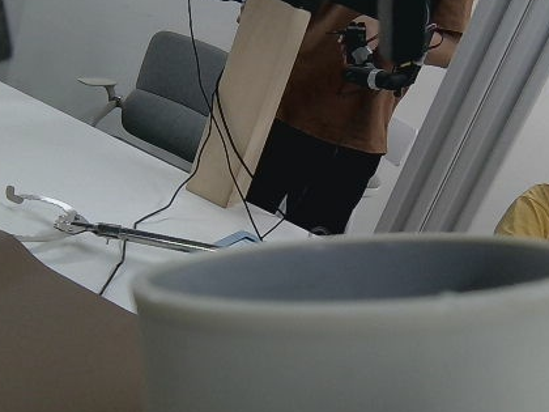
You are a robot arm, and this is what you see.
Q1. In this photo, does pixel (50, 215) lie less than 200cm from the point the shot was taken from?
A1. yes

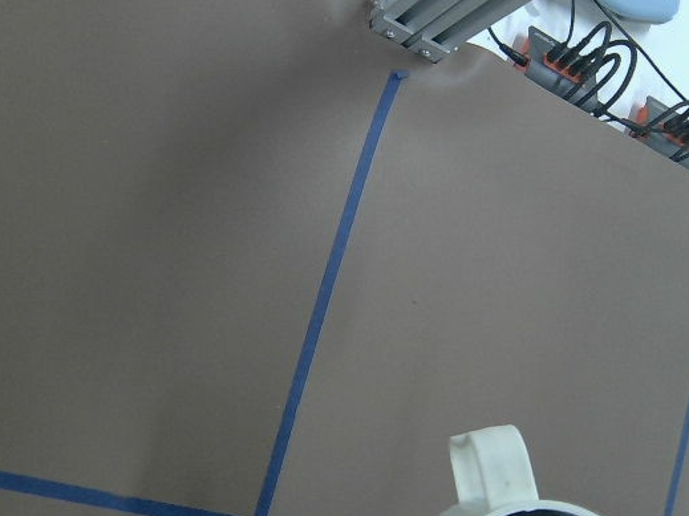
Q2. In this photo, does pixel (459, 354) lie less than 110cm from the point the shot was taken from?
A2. yes

